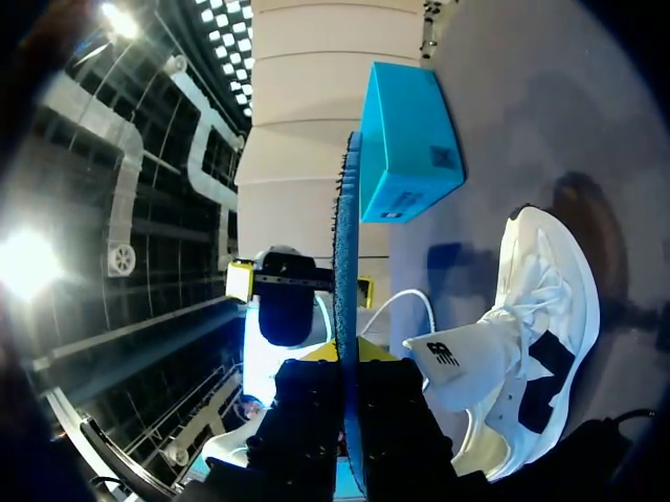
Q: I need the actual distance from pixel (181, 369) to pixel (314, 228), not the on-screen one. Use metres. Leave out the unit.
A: 5.627
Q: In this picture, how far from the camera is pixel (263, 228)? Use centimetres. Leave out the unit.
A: 181.1
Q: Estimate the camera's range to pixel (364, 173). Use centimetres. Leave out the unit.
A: 69.0
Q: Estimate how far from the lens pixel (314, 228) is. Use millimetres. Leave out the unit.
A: 1834
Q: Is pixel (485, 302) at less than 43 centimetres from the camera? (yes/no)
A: Yes.
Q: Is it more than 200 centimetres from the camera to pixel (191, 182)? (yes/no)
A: Yes.
